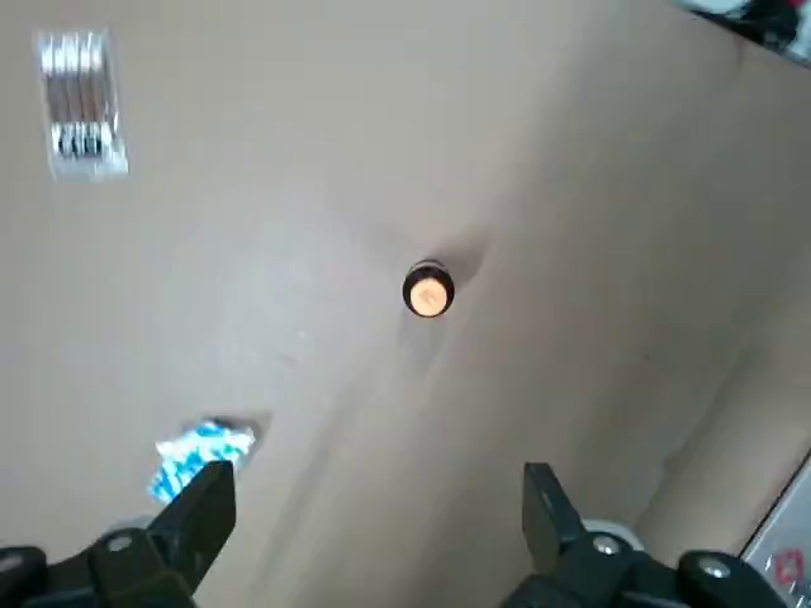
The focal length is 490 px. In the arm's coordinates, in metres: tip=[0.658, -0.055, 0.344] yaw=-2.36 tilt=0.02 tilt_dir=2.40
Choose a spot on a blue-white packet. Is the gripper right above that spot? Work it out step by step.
Blue-white packet: at (212, 440)
Spot straight below the gripper: (405, 310)
Offset right in the image ≈ -0.202 m
Offset up in the image ≈ -0.136 m
Image right, in the arm's axes = (cos(yaw), sin(yaw)) = (cos(-2.36), sin(-2.36)) = (-0.710, -0.704)
Image up, in the arm's axes = (-sin(yaw), cos(yaw)) = (0.704, -0.710)
Move = offset right × image right + offset up × image up = -0.202 × (-0.710, -0.704) + (-0.136) × (0.704, -0.710) = (0.048, 0.239) m
New position = tip + move = (0.658, -0.055) + (0.048, 0.239) = (0.706, 0.184) m
Distance to move = √(0.048² + 0.239²) = 0.244 m
Lined up (within 0.02 m)? 0.244 ≥ 0.02, so no
